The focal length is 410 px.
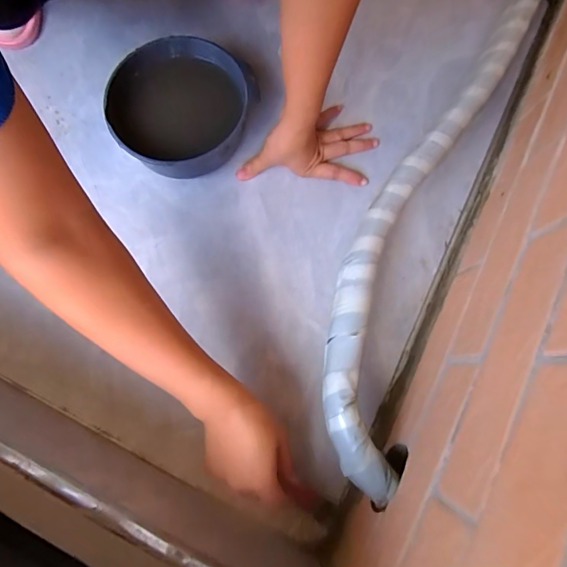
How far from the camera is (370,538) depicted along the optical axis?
35.4cm

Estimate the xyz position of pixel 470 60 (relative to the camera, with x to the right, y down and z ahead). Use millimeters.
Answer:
(249, -300, 561)

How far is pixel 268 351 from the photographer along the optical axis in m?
0.47

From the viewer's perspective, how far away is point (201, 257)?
19.10 inches

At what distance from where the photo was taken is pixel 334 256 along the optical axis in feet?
1.64

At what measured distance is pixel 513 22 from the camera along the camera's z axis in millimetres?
491

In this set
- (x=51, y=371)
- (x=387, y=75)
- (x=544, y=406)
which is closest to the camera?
(x=544, y=406)

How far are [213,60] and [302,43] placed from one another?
0.522 feet

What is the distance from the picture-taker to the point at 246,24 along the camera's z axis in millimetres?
574

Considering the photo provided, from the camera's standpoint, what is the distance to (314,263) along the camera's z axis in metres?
0.49

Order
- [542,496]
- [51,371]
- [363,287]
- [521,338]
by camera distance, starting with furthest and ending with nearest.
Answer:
1. [51,371]
2. [363,287]
3. [521,338]
4. [542,496]

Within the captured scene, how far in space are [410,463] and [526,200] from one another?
0.806 feet

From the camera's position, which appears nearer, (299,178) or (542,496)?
(542,496)

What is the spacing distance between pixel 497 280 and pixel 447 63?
0.37 meters

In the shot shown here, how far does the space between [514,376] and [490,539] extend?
0.306 ft

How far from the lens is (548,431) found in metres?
0.21

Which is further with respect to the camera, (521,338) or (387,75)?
(387,75)

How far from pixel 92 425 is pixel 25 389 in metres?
0.09

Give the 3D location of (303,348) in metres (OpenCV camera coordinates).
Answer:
(0.022, 0.074, 0.474)

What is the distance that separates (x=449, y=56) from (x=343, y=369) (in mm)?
463

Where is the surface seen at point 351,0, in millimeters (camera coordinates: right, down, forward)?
(52, -220, 321)

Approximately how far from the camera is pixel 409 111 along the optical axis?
1.812ft

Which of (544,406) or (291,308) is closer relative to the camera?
(544,406)
